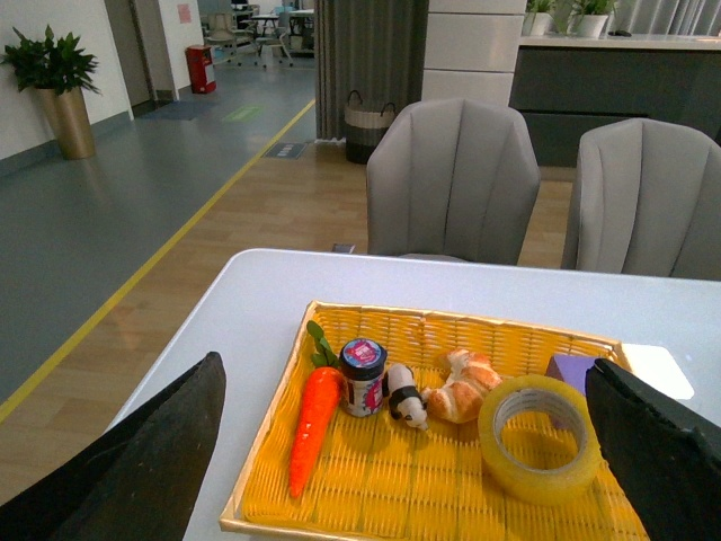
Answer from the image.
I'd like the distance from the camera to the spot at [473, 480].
Roughly 439 millimeters from the viewpoint.
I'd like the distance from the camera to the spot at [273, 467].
Roughly 410 millimeters from the viewpoint.
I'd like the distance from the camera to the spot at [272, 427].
Roughly 423 millimeters from the viewpoint.
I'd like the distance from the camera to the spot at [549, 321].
Roughly 683 millimeters from the viewpoint.
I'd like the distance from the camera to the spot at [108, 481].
Roughly 63 millimeters from the viewpoint.
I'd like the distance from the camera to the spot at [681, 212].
Roughly 1005 millimeters from the viewpoint.
